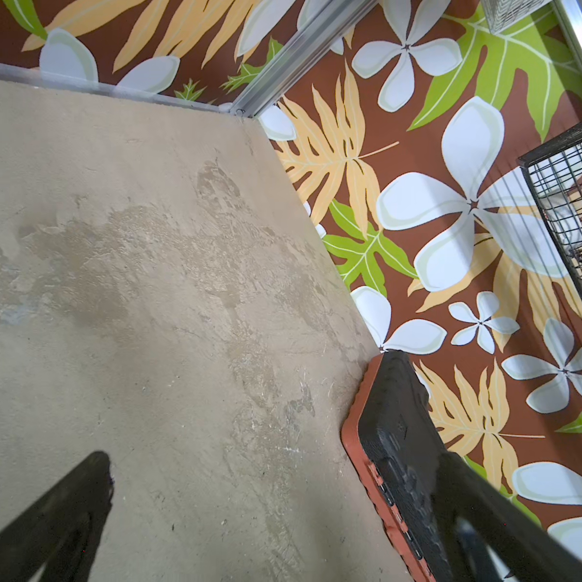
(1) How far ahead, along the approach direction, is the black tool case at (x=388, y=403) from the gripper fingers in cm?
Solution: 23.1 cm
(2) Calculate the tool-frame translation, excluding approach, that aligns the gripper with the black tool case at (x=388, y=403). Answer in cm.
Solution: right by 14.3 cm, down by 20.6 cm
